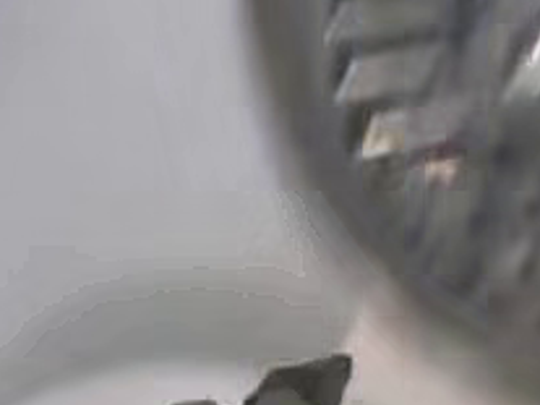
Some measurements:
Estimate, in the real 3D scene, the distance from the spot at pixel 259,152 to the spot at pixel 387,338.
21.9cm
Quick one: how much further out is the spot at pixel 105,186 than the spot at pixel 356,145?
16.4cm
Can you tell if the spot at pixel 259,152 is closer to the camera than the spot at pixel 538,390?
no
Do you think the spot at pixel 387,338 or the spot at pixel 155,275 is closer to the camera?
the spot at pixel 387,338
